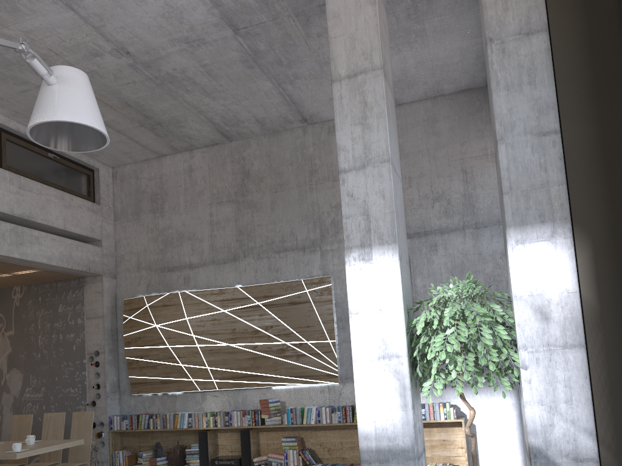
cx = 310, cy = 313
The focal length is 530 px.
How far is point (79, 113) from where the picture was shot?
2983 mm

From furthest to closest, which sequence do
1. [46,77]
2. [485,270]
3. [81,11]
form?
[485,270]
[81,11]
[46,77]

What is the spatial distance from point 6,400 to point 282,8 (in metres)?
7.53

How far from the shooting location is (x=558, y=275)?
351cm

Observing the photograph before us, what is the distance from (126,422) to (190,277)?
2.43 metres

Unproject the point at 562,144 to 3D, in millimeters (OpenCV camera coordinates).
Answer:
(1695, -1135, 3585)

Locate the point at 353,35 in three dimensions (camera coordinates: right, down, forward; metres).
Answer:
(0.33, -2.13, 4.09)

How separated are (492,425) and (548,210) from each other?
391 centimetres

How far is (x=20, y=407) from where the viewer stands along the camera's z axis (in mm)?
8816

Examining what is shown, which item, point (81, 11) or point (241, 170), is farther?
point (241, 170)

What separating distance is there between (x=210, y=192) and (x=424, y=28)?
3.98m

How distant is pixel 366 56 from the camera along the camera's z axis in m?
4.05

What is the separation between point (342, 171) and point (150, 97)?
155 inches

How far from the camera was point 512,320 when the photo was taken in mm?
3646

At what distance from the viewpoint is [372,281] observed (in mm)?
3914

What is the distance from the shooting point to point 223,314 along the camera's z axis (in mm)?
7955

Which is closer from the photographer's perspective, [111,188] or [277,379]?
[277,379]

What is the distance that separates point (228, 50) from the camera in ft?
19.3

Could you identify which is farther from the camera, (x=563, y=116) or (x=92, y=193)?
(x=92, y=193)

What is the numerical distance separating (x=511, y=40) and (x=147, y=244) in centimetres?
641

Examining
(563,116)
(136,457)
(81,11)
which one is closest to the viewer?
(563,116)

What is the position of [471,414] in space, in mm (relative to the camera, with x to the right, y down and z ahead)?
(1186, 749, 3946)

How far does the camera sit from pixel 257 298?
7896 millimetres
